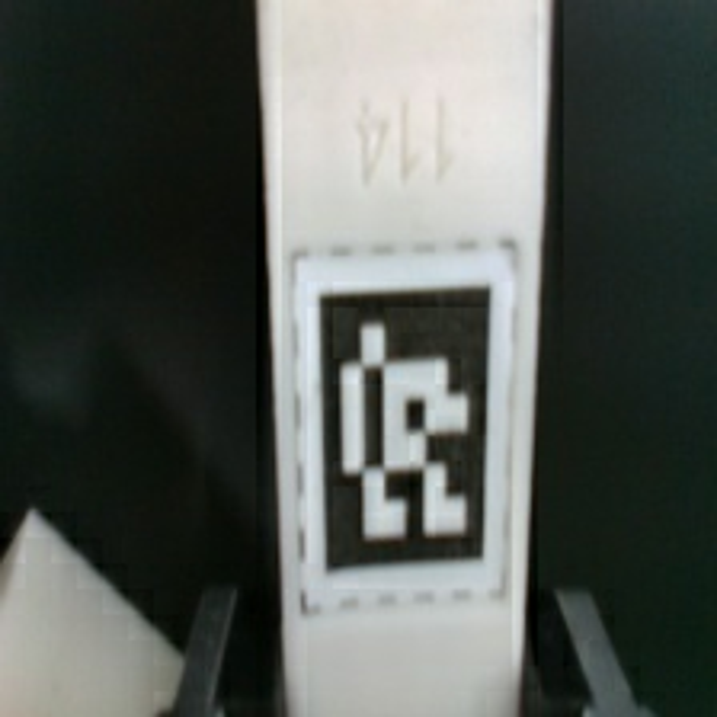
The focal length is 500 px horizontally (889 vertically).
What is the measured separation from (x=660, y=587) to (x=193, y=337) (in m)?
0.123

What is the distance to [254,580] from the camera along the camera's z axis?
0.098 metres

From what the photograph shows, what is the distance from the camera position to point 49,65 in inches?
2.71

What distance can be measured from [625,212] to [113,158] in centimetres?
9.3

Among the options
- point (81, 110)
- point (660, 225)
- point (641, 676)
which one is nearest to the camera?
point (81, 110)

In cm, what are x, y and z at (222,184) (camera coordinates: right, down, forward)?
(-2.2, -1.5, 7.9)

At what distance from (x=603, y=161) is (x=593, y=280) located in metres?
0.014

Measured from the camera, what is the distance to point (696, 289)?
0.366 feet

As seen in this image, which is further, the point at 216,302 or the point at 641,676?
the point at 641,676

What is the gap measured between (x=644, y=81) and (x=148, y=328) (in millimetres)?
92

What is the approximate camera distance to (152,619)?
3.69 inches

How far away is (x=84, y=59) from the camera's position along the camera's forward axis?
0.070 meters

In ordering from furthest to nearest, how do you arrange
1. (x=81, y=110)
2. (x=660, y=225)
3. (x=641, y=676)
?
(x=641, y=676) > (x=660, y=225) > (x=81, y=110)

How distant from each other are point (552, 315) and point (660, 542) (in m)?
0.056

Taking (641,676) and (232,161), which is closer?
(232,161)

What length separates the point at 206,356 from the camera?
85 mm

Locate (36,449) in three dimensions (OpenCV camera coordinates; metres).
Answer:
(-0.052, 0.009, 0.081)

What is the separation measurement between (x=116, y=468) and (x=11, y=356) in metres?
0.018

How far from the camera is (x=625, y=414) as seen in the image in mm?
115

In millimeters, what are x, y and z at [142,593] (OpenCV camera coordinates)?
(-40, 25, 92)

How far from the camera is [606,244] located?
0.335 ft

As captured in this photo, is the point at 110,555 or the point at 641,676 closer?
the point at 110,555

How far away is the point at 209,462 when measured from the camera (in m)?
0.089
